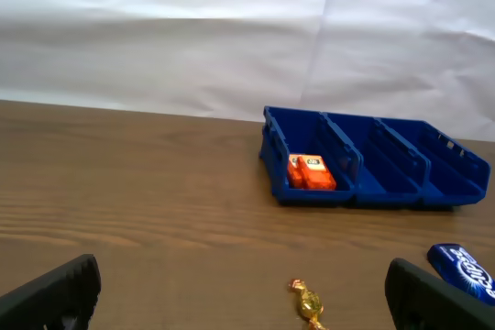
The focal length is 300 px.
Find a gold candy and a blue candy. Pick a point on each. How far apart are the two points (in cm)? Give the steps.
Gold candy: pixel (308, 302), depth ≈ 26.6 cm
Blue candy: pixel (468, 273), depth ≈ 29.9 cm
Offset in the image plane ≈ 17.2 cm
Depth offset = 29.9 - 26.6 = 3.3 cm
Total distance = √(offset in the image plane² + depth offset²) = √(17.2² + 3.3²) = 17.5 cm
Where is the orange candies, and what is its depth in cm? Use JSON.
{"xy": [311, 171], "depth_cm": 39.1}
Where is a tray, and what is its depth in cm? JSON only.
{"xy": [426, 187], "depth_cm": 39.1}
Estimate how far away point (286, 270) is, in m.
0.31
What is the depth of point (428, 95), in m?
0.60
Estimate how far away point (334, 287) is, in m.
0.30
